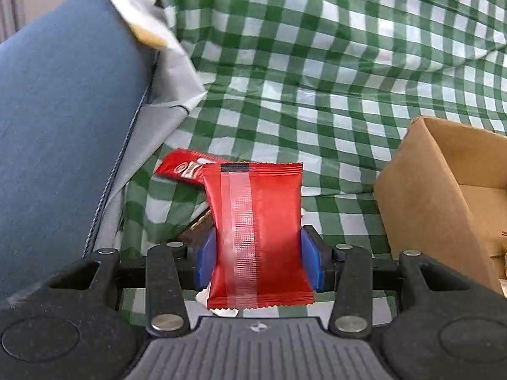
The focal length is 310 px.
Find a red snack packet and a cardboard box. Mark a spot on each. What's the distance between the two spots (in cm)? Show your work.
Red snack packet: at (257, 233), depth ≈ 14.9 cm
Cardboard box: at (428, 187), depth ≈ 29.1 cm
Gap across the image ≈ 17.7 cm
Depth gap = 29.1 - 14.9 = 14.2 cm
Straight-line distance = √(gap across the image² + depth gap²) = √(17.7² + 14.2²) = 22.7 cm
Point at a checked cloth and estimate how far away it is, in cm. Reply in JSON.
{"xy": [353, 45], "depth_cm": 49.8}
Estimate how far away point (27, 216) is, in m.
0.16
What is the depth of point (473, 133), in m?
0.35
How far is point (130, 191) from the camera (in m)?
0.31
